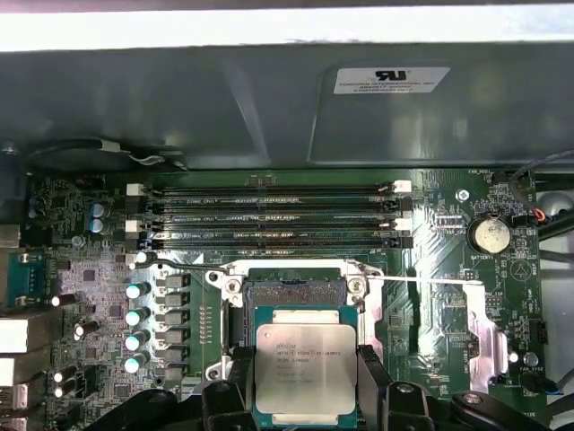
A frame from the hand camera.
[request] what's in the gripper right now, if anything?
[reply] It's holding a CPU between its black fingers.
[request] Find how much deeper the green motherboard near (439, 314) is than the cpu near (305, 370) in this image.
[reply] ~5.5 centimeters
[request] At what distance from the camera does the round coin battery near (491, 235) appear?
[reply] ~20.1 centimeters
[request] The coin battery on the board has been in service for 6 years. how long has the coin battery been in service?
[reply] 6 years
[request] Would you say the surface at (270, 417) or the surface at (356, 213) is farther from the camera?
[reply] the surface at (356, 213)
[request] Which is nearer in depth, the surface at (79, 168) or the surface at (385, 118)?
[reply] the surface at (385, 118)
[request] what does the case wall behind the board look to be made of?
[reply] Grey sheet metal
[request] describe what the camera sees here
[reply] A gripper holds a CPU over the open socket of a green motherboard inside a metal case, with memory slots and a coin battery nearby.
